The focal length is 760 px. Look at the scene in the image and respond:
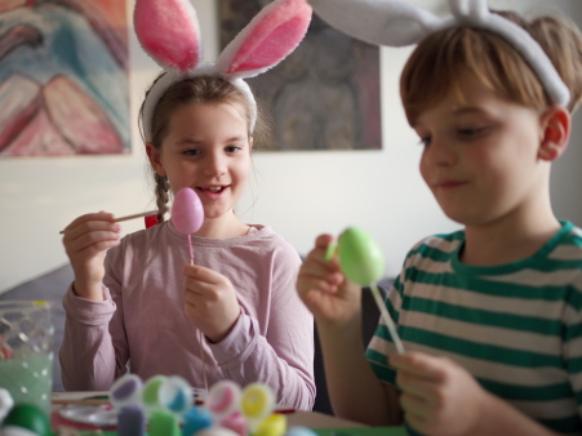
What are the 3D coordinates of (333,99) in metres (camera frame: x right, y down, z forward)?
(0.20, -0.54, 3.47)

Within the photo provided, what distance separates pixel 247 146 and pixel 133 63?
72.1 inches

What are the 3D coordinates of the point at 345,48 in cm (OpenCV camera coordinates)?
(25, -78, 347)

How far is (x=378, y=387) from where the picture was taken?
44.7 inches

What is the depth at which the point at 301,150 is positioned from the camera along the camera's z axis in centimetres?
346

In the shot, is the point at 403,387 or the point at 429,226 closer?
the point at 403,387

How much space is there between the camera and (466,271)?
1023 mm

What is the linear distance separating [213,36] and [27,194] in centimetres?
106

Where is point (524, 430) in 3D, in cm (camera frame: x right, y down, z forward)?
(26, 24, 84)

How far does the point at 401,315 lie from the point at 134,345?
0.65 metres

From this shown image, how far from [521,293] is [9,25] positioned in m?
2.79

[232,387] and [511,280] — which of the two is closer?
[232,387]

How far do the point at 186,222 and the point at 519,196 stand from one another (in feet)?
1.98

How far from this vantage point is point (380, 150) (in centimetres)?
354

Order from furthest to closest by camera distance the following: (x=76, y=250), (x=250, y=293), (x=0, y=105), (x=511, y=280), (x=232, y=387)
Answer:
1. (x=0, y=105)
2. (x=250, y=293)
3. (x=76, y=250)
4. (x=511, y=280)
5. (x=232, y=387)

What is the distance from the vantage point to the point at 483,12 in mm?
985

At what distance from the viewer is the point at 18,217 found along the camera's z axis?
3.20m

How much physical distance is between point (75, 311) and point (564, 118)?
0.91 metres

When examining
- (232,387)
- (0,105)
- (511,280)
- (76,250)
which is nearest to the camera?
(232,387)

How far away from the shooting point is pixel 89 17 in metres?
3.23

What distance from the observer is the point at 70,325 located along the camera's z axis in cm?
142

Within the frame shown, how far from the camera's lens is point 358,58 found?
3.49 meters

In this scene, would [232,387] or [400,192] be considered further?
[400,192]
